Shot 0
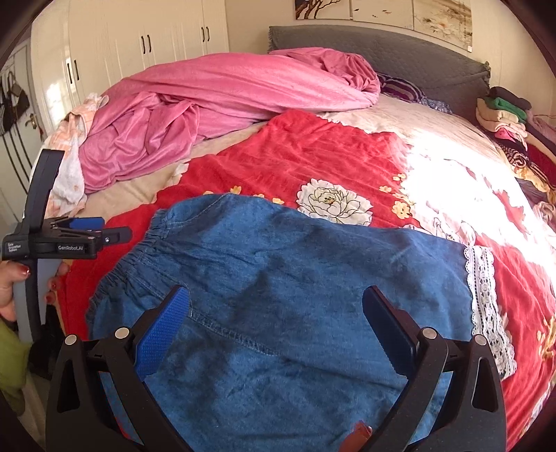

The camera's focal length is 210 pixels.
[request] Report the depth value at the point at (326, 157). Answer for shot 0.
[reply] The scene depth at the point at (326, 157) is 412 millimetres.
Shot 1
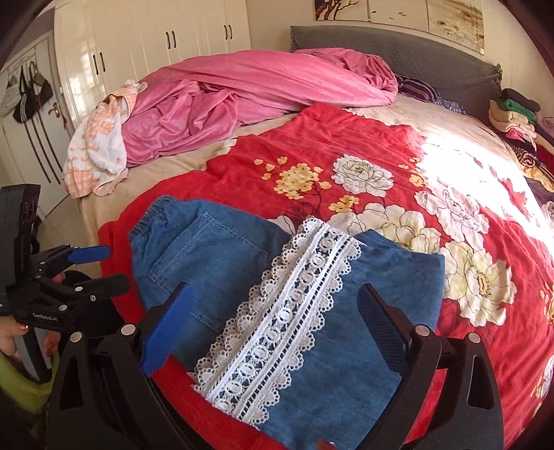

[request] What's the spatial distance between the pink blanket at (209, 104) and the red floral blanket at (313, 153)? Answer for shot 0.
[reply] In the real scene, the pink blanket at (209, 104) and the red floral blanket at (313, 153) are separated by 344 millimetres, point to point.
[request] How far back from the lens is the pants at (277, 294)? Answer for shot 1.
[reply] The pants at (277, 294) sit 179 millimetres from the camera.
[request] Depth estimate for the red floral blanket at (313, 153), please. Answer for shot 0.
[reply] The distance from the camera to the red floral blanket at (313, 153) is 433 millimetres.
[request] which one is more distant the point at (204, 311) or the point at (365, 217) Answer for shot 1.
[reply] In terms of distance to the camera, between the point at (204, 311) and the point at (365, 217) the larger belongs to the point at (365, 217).
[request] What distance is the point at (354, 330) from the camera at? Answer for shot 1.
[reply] The distance from the camera to the point at (354, 330) is 163 millimetres.
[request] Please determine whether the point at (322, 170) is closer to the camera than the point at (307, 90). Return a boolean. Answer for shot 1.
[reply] true
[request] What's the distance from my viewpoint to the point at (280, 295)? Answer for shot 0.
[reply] The point at (280, 295) lies at roughly 195 millimetres from the camera.
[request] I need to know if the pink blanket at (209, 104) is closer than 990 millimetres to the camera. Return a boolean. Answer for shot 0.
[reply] true
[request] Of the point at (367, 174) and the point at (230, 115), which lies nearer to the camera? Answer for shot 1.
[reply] Of the point at (367, 174) and the point at (230, 115), the camera is closer to the point at (367, 174).
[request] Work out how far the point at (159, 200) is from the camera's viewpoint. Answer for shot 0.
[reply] The point at (159, 200) is at a depth of 337 millimetres.
